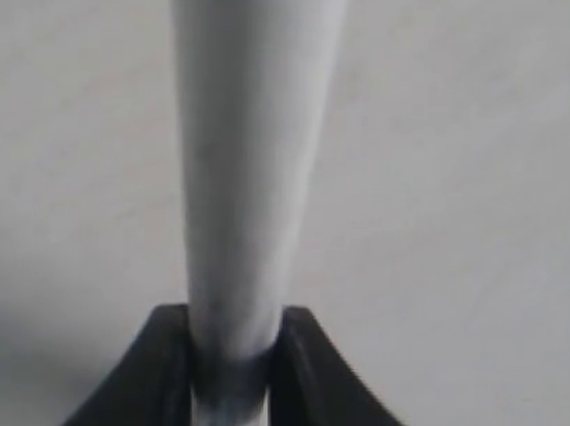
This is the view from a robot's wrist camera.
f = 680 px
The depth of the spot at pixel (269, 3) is 9cm.
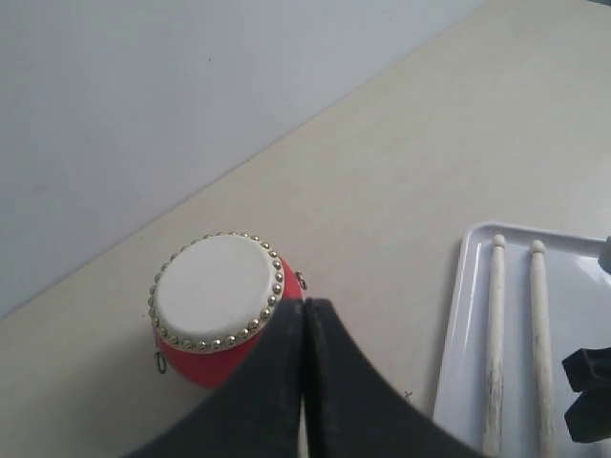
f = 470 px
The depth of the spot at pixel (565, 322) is 45cm.
